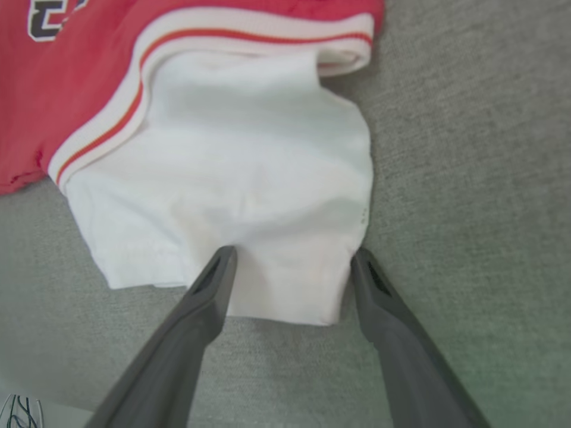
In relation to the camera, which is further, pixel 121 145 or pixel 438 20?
pixel 121 145

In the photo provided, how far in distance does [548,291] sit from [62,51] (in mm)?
223

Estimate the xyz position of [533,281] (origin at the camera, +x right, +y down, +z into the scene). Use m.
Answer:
(0.068, 0.019, 0.076)

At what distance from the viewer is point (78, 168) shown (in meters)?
0.131

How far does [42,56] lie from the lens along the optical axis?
0.158m

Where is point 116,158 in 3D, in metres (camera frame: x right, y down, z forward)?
(-0.071, -0.023, 0.124)

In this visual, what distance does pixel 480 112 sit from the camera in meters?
0.078

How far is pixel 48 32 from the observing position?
158mm

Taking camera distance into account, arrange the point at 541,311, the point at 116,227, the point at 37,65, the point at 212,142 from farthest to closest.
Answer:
the point at 37,65
the point at 116,227
the point at 212,142
the point at 541,311

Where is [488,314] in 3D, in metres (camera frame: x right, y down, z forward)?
(0.059, 0.029, 0.083)

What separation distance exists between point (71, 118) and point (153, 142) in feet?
0.172

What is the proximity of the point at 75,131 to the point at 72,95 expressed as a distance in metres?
0.026

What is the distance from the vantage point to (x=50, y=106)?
0.154 meters

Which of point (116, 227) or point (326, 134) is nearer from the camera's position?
point (326, 134)

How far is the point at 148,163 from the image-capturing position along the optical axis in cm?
12.0

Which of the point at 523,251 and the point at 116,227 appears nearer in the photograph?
the point at 523,251

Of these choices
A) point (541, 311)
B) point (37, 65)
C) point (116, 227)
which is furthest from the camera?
point (37, 65)

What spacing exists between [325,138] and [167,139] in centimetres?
6.4

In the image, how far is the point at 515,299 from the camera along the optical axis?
7.9cm

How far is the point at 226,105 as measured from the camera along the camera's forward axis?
9.8 cm

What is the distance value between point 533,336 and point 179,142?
0.132 meters

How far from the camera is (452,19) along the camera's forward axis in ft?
0.254
